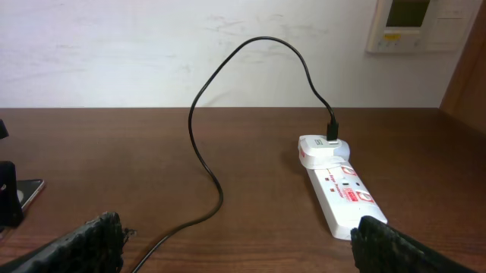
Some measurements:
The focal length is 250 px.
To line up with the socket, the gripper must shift right.
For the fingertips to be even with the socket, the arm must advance 19 cm.
